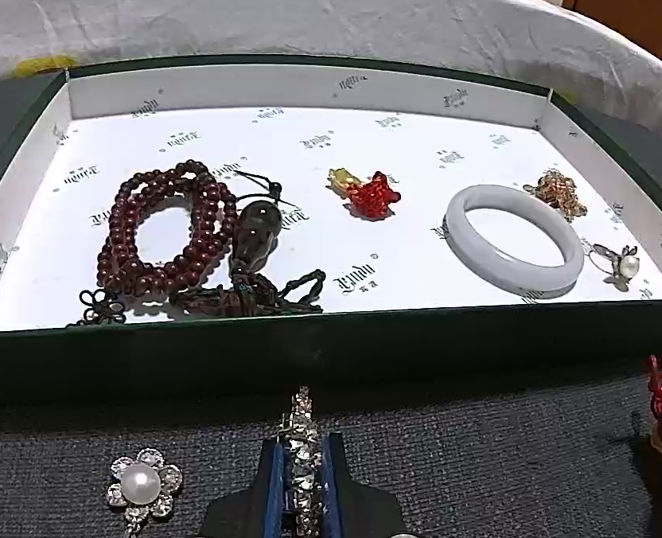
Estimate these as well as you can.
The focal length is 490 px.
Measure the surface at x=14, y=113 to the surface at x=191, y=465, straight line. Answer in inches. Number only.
12.5
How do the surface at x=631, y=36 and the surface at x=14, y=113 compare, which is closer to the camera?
surface at x=14, y=113
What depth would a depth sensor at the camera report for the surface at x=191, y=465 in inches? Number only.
4.8
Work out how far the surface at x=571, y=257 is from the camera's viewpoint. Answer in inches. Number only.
8.1
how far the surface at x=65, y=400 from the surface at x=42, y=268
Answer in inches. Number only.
2.6
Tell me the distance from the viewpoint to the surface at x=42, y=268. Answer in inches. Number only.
6.6
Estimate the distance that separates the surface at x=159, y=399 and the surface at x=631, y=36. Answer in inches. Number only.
102.9
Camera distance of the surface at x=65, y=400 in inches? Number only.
4.9
